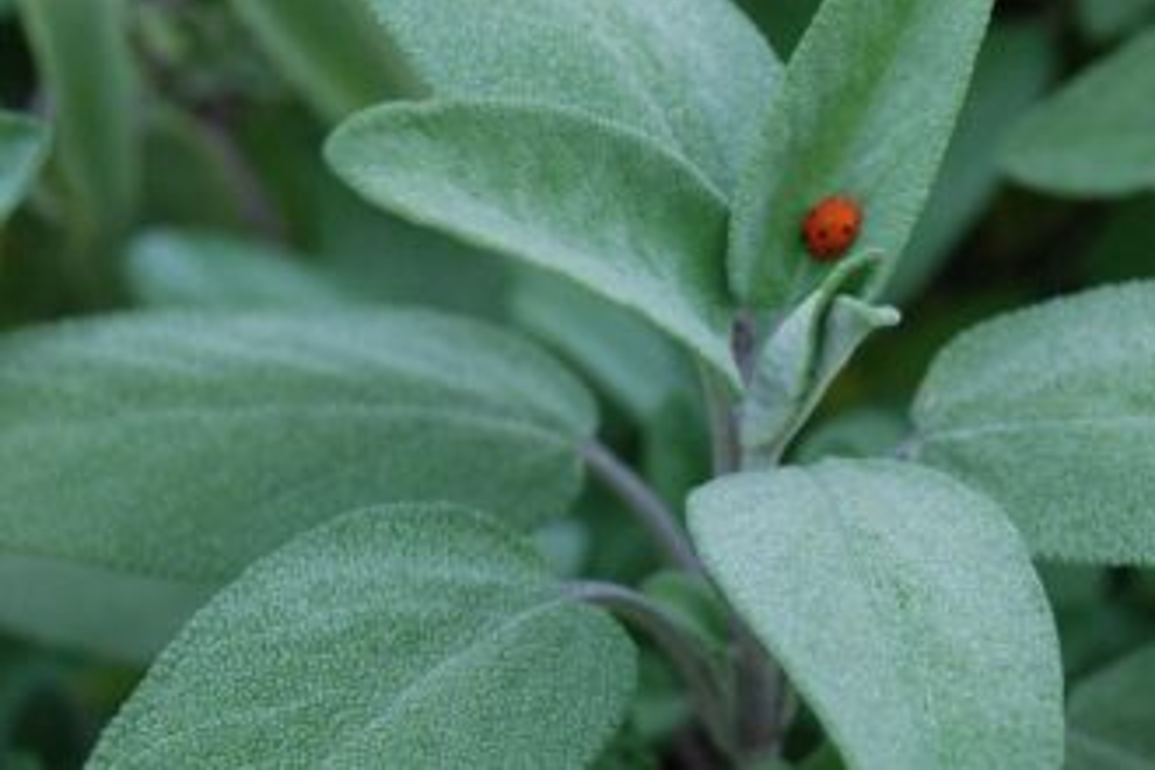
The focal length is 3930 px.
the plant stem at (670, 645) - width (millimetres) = 3
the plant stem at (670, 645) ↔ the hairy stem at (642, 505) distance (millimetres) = 15
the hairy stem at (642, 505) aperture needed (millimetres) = 3
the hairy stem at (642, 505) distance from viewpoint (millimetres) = 369
